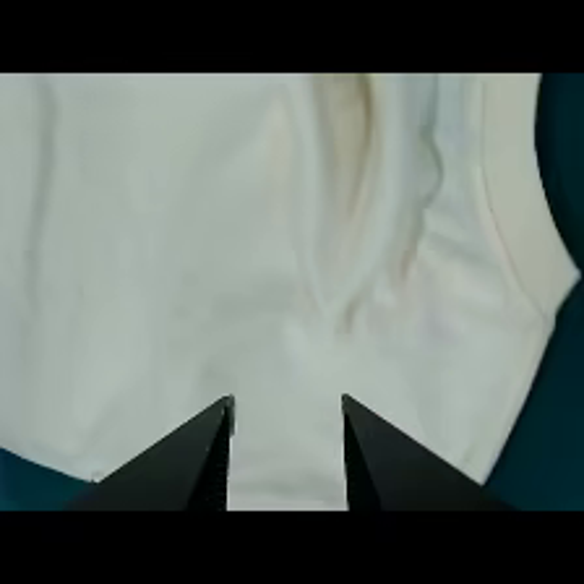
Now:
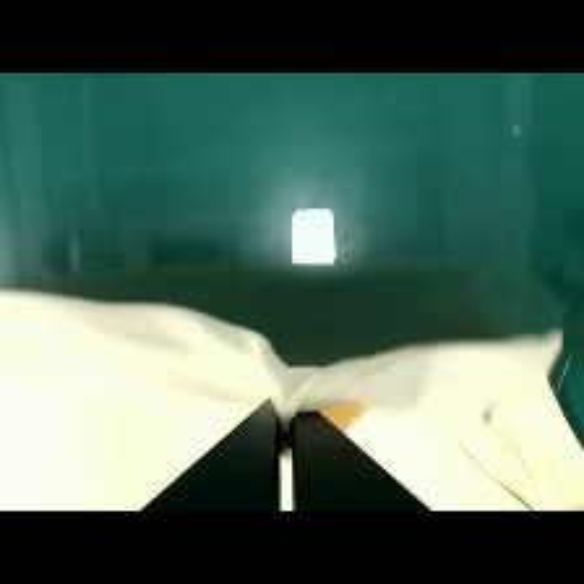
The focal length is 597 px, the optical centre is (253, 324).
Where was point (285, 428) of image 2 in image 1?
on the gripper
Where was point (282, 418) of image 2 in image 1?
on the gripper
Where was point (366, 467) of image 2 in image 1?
on the gripper
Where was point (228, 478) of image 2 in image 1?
on the gripper
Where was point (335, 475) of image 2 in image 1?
on the gripper
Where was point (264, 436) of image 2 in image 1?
on the gripper
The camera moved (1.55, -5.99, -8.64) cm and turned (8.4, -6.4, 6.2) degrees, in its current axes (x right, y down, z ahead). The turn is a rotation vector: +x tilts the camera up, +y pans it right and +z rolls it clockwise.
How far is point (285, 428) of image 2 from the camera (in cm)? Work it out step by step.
In image 1: it moves with the camera, so can't triangulate
Depth by eye ≈ 15.3 cm
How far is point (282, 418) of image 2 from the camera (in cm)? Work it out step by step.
In image 1: it moves with the camera, so can't triangulate
Depth by eye ≈ 15.1 cm
